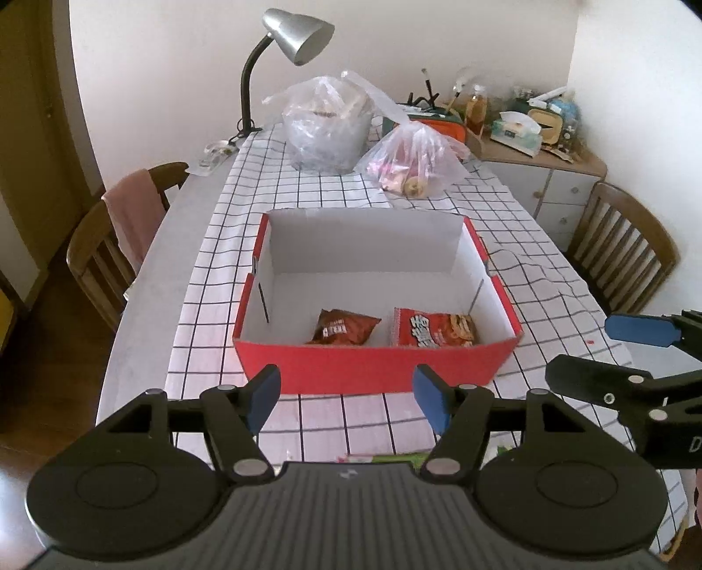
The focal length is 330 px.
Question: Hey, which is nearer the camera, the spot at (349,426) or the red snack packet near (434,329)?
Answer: The spot at (349,426) sits closer.

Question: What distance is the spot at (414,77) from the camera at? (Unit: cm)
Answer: Roughly 90.5 cm from the viewpoint.

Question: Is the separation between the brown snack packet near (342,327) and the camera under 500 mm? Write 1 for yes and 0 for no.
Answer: 1

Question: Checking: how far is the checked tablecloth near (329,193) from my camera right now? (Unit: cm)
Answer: The checked tablecloth near (329,193) sits about 66.1 cm away.

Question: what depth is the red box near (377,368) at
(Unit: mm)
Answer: It's about 303 mm away.

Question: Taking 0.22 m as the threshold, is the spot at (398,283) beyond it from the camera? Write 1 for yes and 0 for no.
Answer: 1

